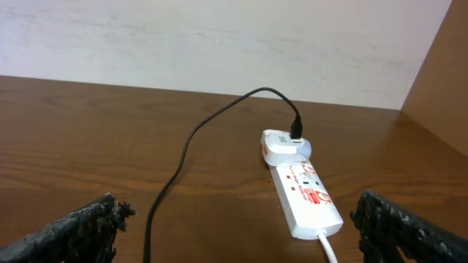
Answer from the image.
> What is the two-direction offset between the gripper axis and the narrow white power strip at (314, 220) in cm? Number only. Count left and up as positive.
-9.6, -13.9
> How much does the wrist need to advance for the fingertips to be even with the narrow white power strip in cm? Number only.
13.7
